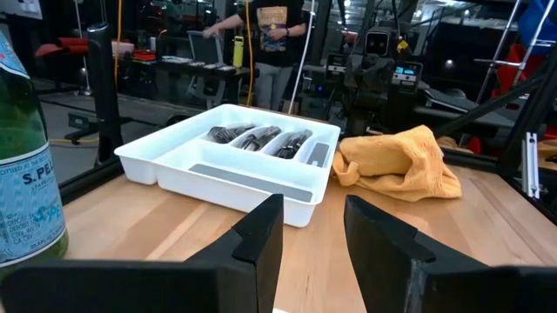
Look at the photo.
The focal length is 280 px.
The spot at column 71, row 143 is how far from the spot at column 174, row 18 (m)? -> 1.949
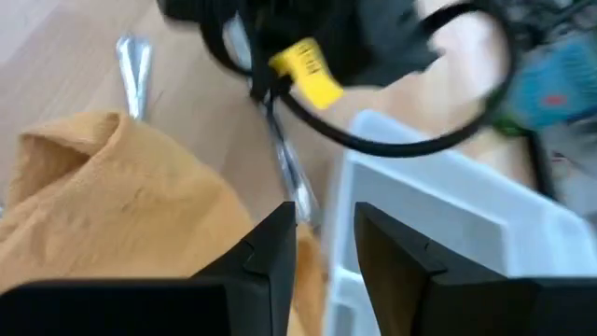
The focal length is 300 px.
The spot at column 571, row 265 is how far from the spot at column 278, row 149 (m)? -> 0.331
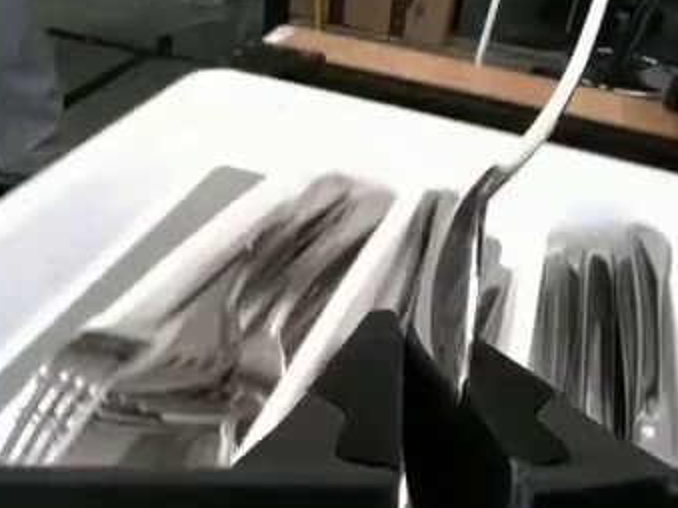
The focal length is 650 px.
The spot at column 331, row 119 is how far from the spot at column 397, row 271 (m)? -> 0.107
